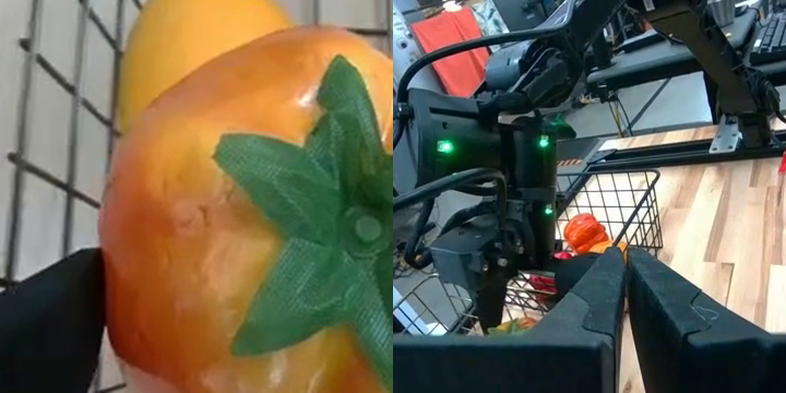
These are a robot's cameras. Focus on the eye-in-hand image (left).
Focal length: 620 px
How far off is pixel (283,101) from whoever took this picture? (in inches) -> I'd say 3.6 in.
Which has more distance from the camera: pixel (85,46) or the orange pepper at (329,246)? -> Looks like pixel (85,46).
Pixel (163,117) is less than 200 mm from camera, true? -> yes
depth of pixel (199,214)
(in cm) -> I'd estimate 8.7 cm.
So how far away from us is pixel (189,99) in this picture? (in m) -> Somewhere near 0.097 m.
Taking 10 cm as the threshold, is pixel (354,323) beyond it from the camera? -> no
